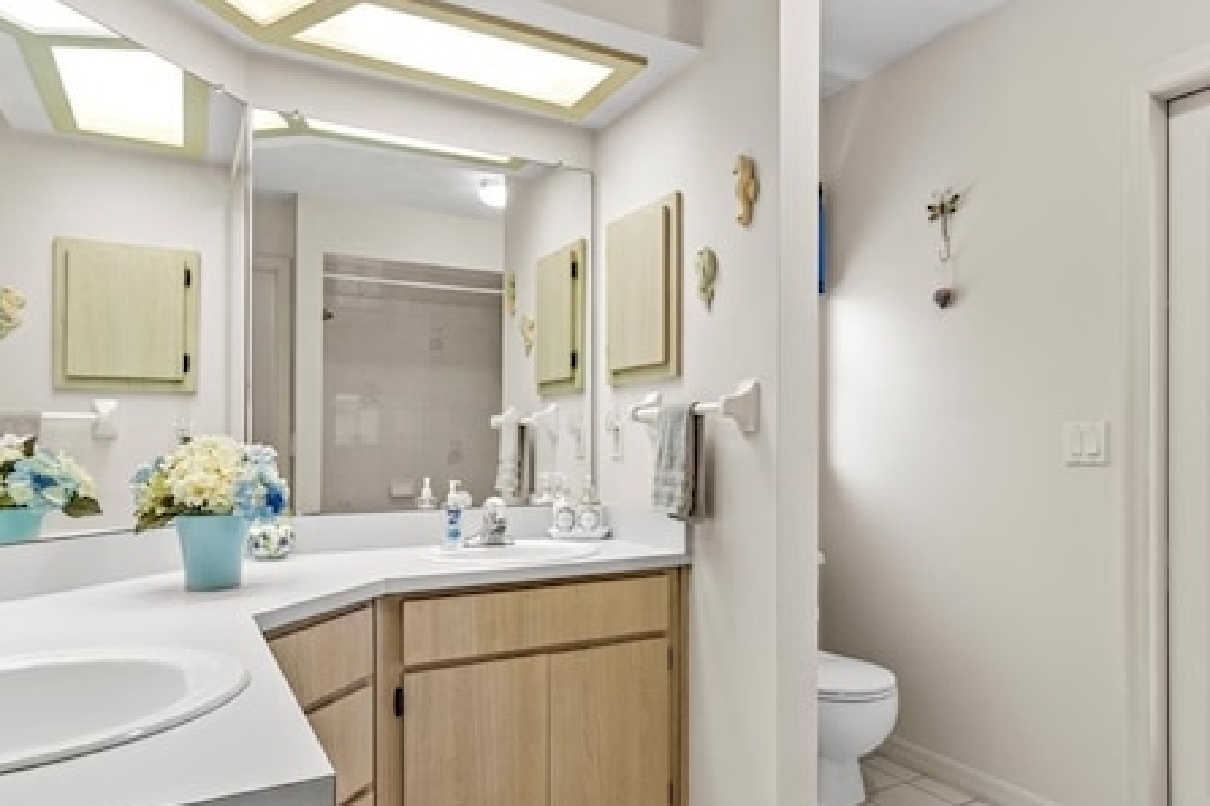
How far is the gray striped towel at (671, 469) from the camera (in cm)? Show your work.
Opposite edges: (678, 403), (672, 518)
Physical span ≈ 30.2 cm
Span in pixels = √((678 − 672)² + (518 − 403)²) = 115 px
Focal length ≈ 800 px
Depth = focal length × physical span ÷ span in pixels = 800 × 30.2 ÷ 115 = 210.1 cm
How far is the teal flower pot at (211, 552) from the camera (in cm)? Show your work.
Opposite edges: (209, 514), (209, 591)
Physical span ≈ 15.6 cm
Span in pixels = 591 − 514 = 77 px
Depth = focal length × physical span ÷ span in pixels = 800 × 15.6 ÷ 77 = 162.1 cm
